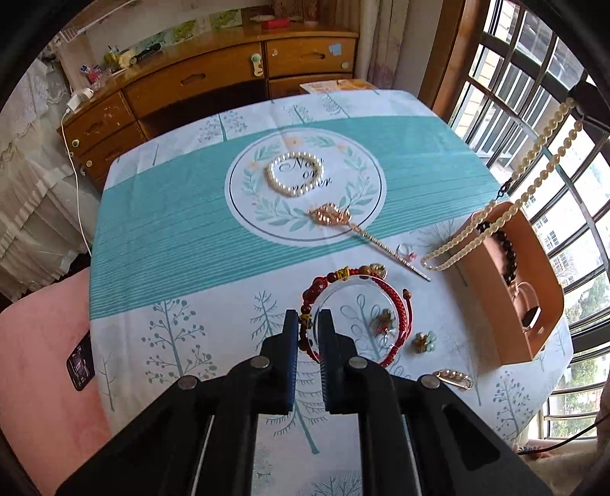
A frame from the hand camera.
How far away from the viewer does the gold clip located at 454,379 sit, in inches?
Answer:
7.0 inches
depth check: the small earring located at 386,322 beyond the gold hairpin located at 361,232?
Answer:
no
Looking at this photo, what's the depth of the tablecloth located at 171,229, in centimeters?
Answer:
25.2 centimeters
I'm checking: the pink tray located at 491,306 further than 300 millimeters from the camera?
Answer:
no
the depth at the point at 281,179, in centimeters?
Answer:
28.0 centimeters
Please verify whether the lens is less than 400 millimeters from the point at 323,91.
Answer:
no
